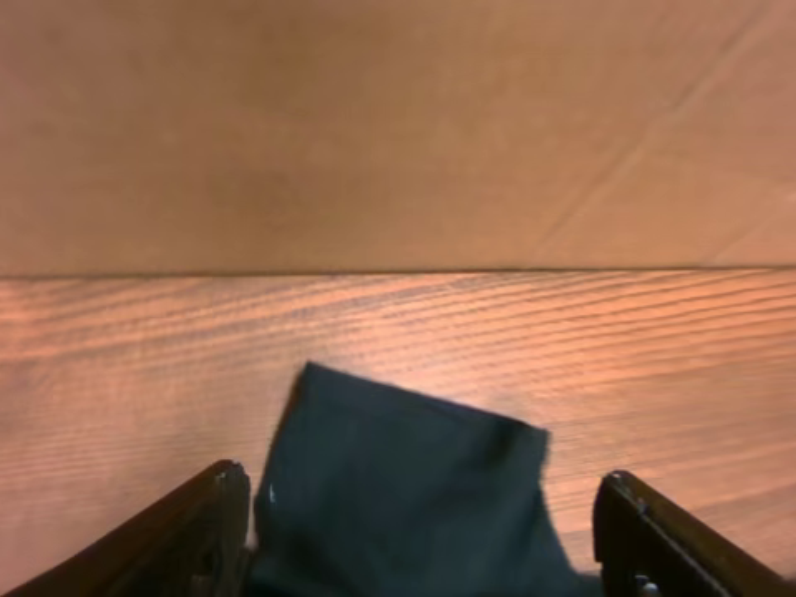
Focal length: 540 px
How far is it from the fingertips to the dark fabric located at <400, 511>?
=> 20.8 cm.
